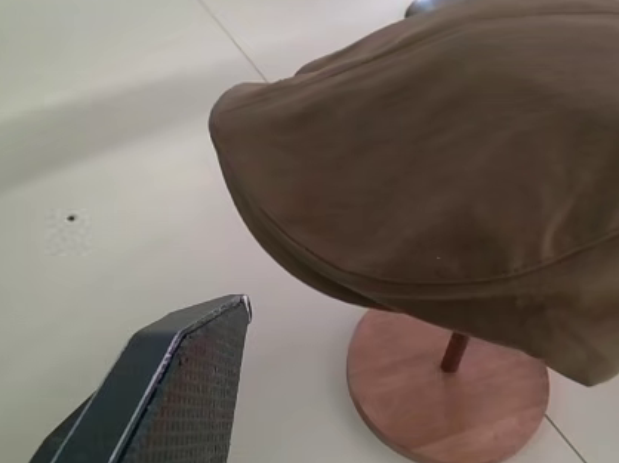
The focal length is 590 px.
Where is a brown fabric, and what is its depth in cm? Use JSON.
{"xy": [526, 160], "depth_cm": 18.8}
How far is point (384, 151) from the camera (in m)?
0.21
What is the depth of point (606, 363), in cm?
22.0
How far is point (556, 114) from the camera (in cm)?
18.9
